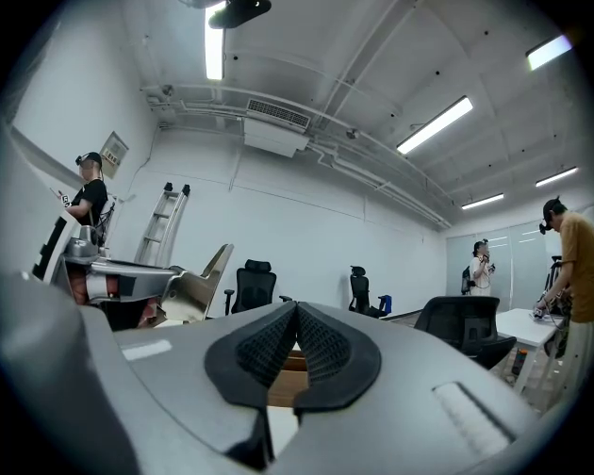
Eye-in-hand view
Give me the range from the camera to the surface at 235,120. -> ~444 centimetres
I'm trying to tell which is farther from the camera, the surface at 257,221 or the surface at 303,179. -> The surface at 303,179
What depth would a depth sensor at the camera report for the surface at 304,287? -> ~493 centimetres
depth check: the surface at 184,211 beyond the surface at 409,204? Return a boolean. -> False
